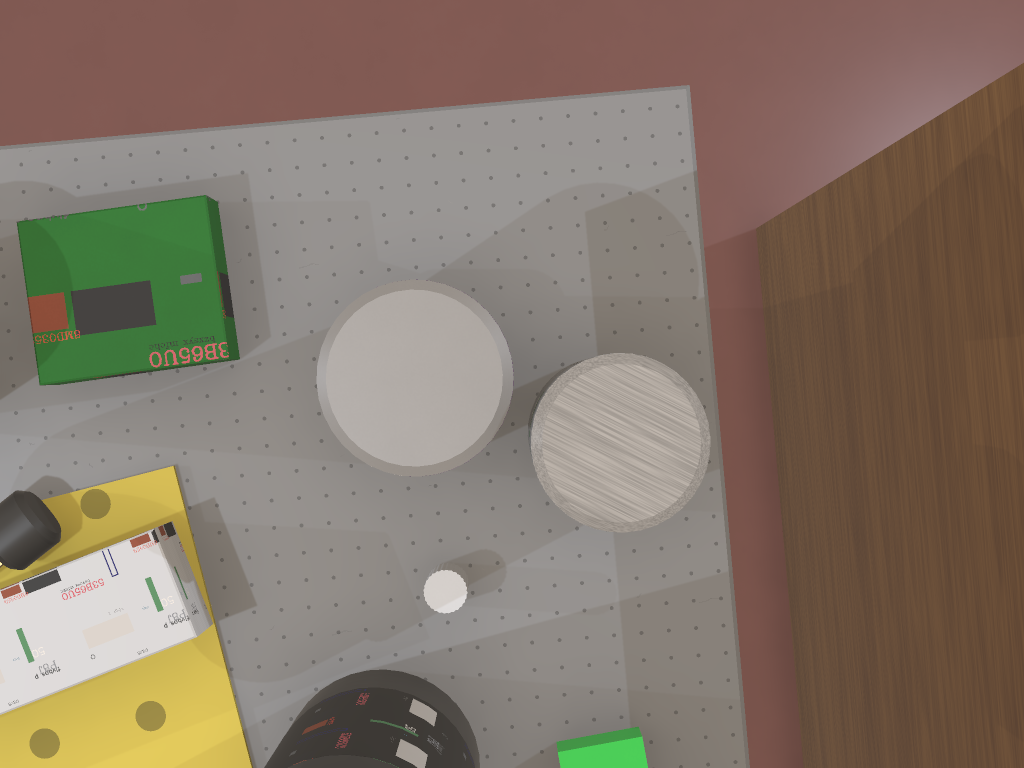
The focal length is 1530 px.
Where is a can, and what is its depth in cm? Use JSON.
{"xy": [415, 378], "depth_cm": 57.1}
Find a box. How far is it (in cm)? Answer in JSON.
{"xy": [128, 290], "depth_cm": 65.3}
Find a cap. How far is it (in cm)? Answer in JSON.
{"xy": [446, 588], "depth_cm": 65.6}
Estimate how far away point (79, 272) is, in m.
0.653
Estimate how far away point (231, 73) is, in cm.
158.9
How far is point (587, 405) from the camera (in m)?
0.559
